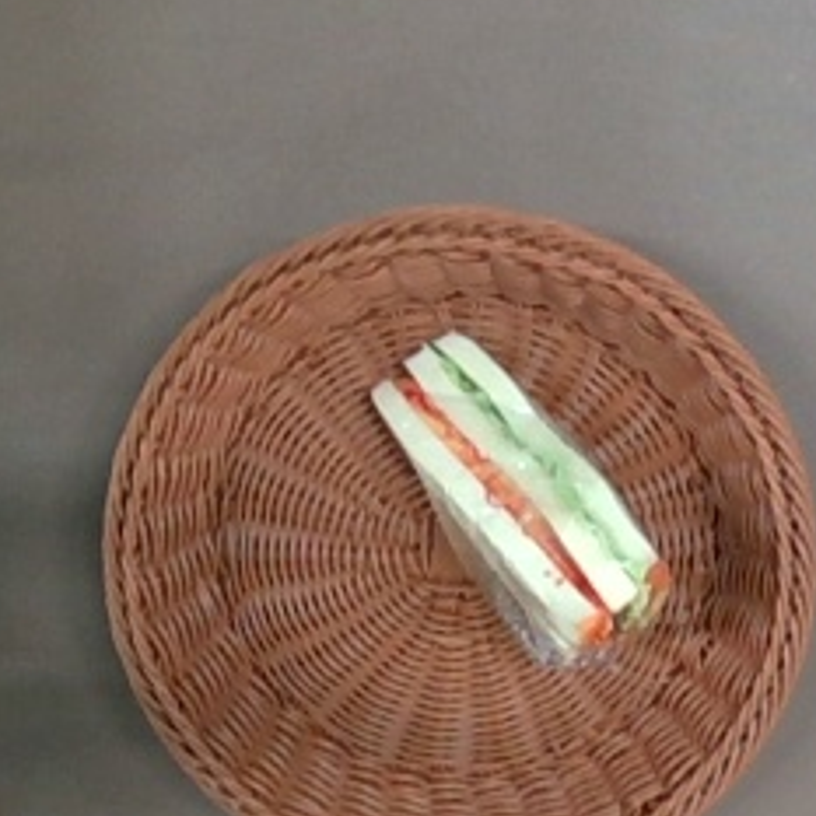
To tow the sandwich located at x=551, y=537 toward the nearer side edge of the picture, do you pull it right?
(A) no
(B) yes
(B) yes
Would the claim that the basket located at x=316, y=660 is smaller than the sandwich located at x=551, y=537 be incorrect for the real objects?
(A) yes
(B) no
(A) yes
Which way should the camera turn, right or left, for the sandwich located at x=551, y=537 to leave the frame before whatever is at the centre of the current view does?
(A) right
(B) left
(B) left
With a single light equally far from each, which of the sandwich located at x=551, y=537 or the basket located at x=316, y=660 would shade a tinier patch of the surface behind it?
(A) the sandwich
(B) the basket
(A) the sandwich
